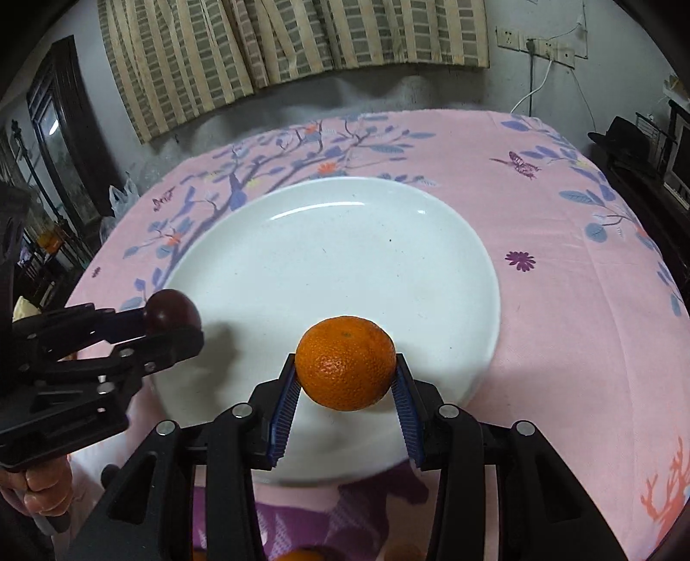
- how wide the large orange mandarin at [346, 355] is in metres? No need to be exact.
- 0.04 m.
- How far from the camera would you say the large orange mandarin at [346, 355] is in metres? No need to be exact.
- 0.10 m.
